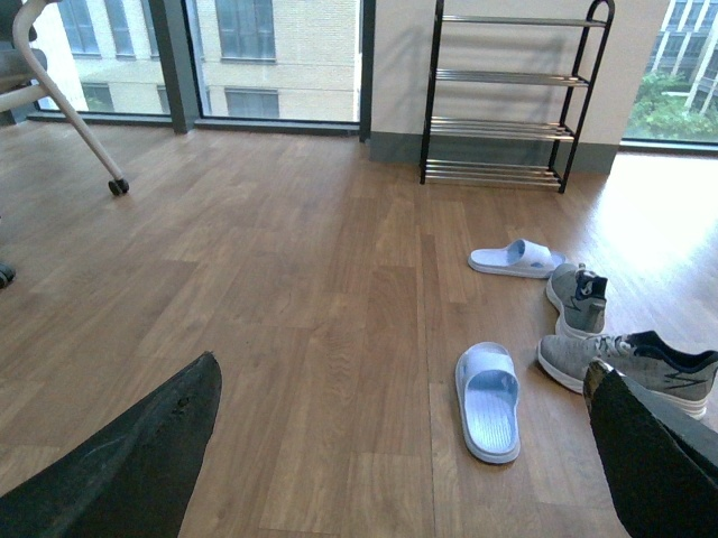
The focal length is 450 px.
Tell me the distance between the surface at (319, 472) and the surface at (24, 294). (Unit: m)
approx 0.825 meters

Is the camera closer to the surface at (112, 297) than to the surface at (495, 246)? Reply YES or NO.
YES.

Say the depth of the surface at (24, 294). (Unit: m)
It's 1.004 meters away.

How far would I have to move to get from the surface at (112, 297) to the surface at (301, 271) in a straight line, in m?
Best guess: 0.425 meters.

Please report the distance between the lens and the surface at (319, 472). (Unit: m)
It's 0.644 meters away.

How far is the surface at (693, 379) located from the surface at (495, 246), in m?
roughly 0.600 meters

What's the range from the camera to the surface at (301, 271), in m?
It's about 1.092 meters away.

